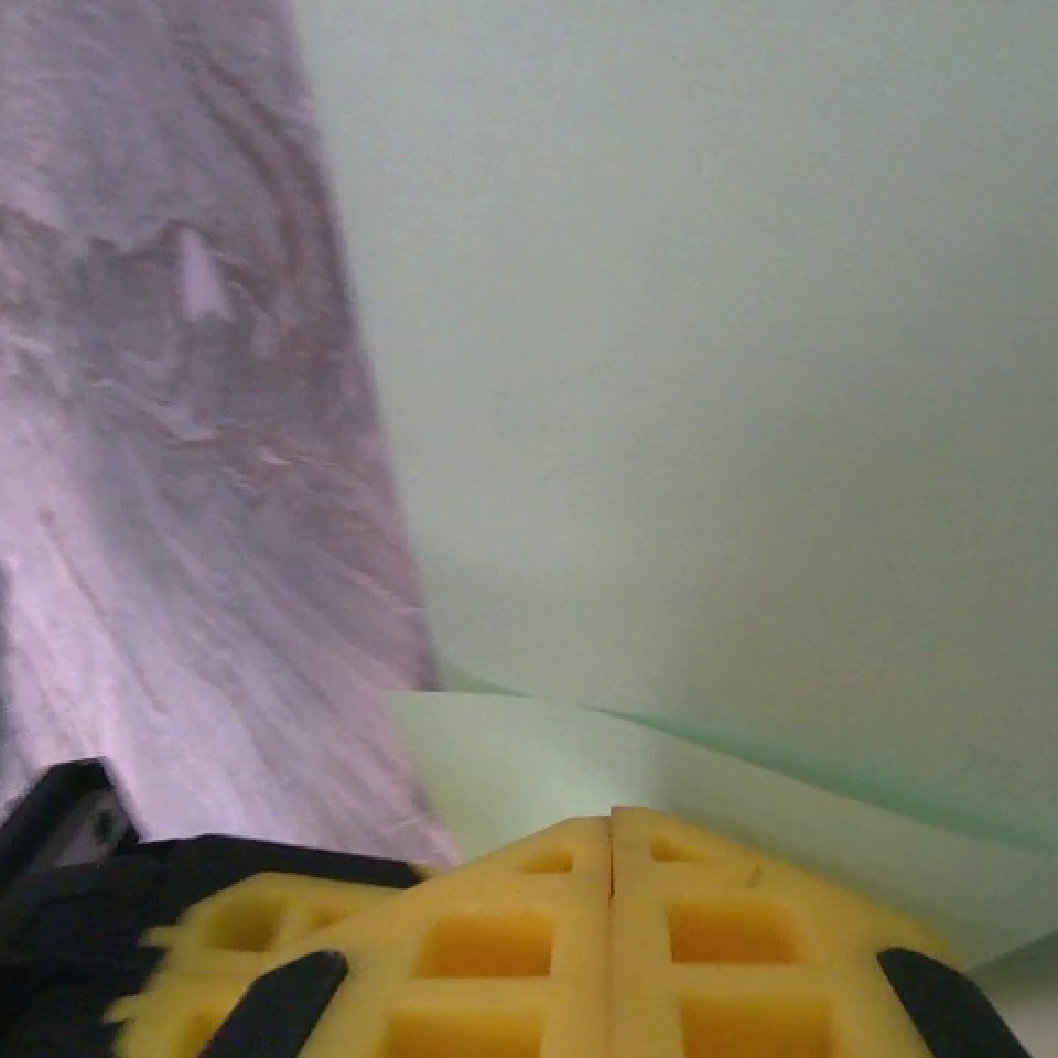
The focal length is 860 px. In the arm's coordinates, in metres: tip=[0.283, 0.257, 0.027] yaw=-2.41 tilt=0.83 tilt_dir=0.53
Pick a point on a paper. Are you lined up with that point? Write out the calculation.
Paper: at (779, 314)
Where the gripper would land if lowered straight down: (671, 818)
Error right in the image ≈ 0.012 m
Error up in the image ≈ 0.057 m
Image right, in the arm's axes = (cos(yaw), sin(yaw)) = (cos(-2.41), sin(-2.41)) = (-0.744, -0.668)
Image up, in the arm's axes = (-sin(yaw), cos(yaw)) = (0.668, -0.744)
Move = error right * image right + error up * image up = 0.012 * (-0.744, -0.668) + 0.057 * (0.668, -0.744) = (0.029, -0.050) m
Target = tip + move = (0.283, 0.257) + (0.029, -0.050) = (0.312, 0.207) m
Length of the move = sqrt(0.029^2 + (-0.050)^2) = 0.058 m
Lined up (within 0.02 m)? 0.058 >= 0.02, so no
